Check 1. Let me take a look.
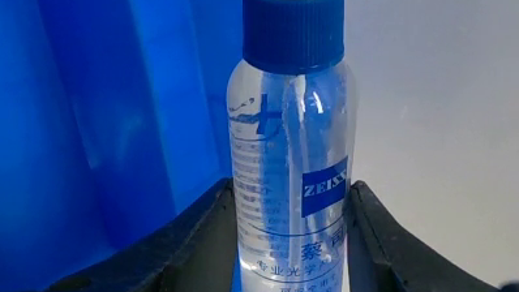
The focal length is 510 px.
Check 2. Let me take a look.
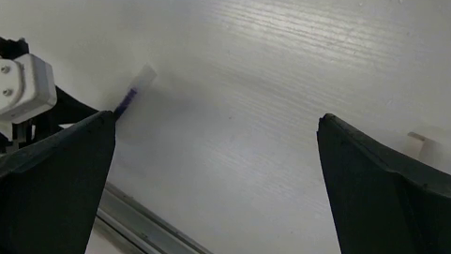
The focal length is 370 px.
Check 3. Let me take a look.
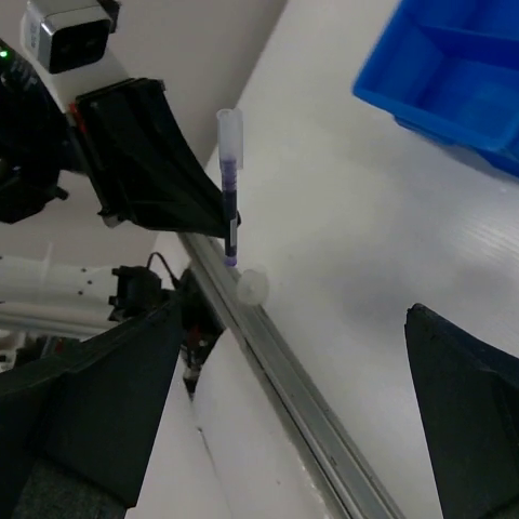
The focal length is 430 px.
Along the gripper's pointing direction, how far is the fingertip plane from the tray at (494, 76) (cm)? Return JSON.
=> {"estimate_cm": 31.5}
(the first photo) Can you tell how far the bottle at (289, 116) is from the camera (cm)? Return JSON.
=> {"estimate_cm": 11.3}
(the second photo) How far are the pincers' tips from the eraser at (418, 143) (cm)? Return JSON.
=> {"estimate_cm": 17.7}
